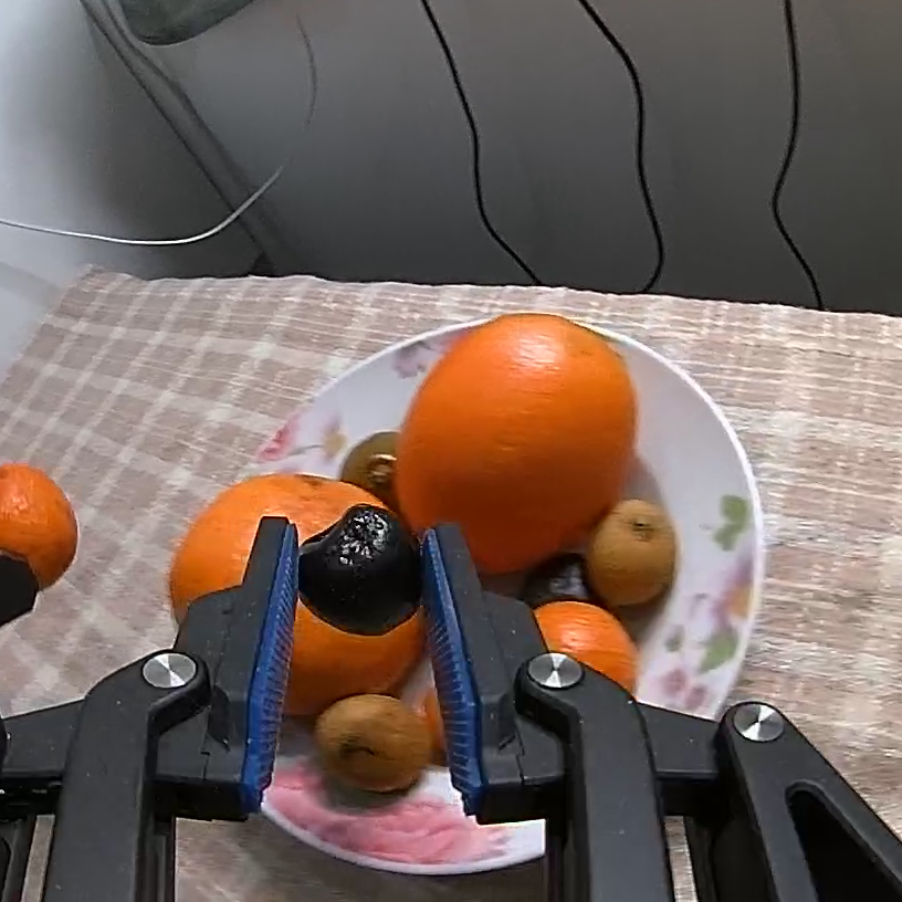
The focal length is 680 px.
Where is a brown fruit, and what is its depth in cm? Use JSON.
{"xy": [375, 741], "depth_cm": 15.1}
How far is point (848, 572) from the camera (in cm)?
15.2
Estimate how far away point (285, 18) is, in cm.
40.5
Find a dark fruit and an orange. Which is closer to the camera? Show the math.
Dark fruit: pixel (362, 566), depth ≈ 11.9 cm
Orange: pixel (515, 441), depth ≈ 16.3 cm
Compare the depths: 11.9 < 16.3
Closer to the camera: dark fruit
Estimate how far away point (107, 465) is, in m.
0.35
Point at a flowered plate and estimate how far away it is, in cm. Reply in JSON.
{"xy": [693, 471], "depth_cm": 17.3}
